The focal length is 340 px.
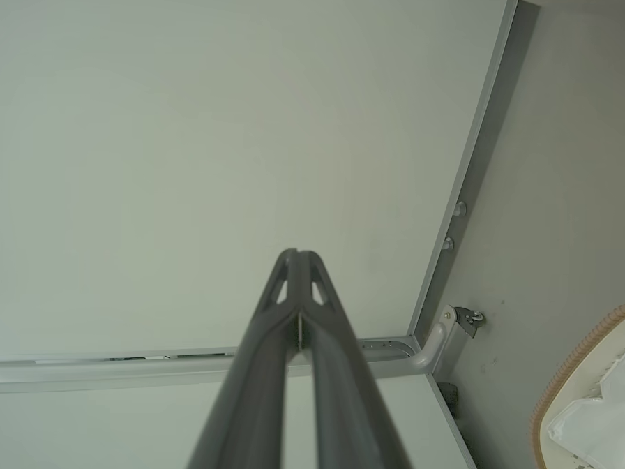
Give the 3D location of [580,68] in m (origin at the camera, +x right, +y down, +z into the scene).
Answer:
(0.415, -0.259, 0.539)

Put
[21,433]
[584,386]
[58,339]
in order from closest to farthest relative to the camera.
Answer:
[584,386] < [21,433] < [58,339]

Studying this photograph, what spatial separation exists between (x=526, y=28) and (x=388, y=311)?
0.691m

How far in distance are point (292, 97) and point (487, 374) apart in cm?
72.4

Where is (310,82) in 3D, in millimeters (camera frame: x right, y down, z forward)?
(-3, -271, 604)

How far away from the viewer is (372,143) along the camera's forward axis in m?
0.681

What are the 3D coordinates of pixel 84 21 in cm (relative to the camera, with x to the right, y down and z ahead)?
(-36.5, -34.1, 50.4)

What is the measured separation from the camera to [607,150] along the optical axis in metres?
0.505

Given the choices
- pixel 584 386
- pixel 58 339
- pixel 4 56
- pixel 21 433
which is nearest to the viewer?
pixel 584 386

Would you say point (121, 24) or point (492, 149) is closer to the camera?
point (121, 24)

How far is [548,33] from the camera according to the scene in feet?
1.940

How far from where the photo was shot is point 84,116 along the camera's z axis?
573 mm

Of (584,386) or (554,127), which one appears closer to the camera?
(584,386)

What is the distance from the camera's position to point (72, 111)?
0.566 m

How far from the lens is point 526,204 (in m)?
0.660

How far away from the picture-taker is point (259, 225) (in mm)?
744

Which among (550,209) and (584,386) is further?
(550,209)

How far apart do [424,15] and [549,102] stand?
0.260 meters

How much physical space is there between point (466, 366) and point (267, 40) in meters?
0.845

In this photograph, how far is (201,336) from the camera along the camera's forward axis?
2.942 feet

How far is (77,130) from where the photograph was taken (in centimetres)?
58.2

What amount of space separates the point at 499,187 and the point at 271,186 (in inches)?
18.66

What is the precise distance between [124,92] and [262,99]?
0.795 ft
